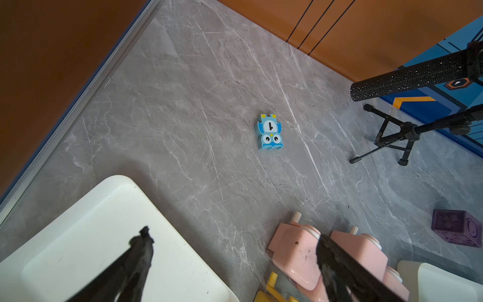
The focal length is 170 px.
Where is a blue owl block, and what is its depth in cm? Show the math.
Location: (267, 127)
Opposite edges: (266, 114), (270, 149)
Size in the image = sqrt((270 - 266)^2 + (149 - 114)^2) = 35 px
True size ≈ 7.0 cm
Depth = focal length * true size / size in the image = 170 * 7.0 / 35 = 34.0 cm
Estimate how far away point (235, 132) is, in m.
0.349
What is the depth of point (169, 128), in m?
0.316
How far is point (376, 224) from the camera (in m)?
0.384
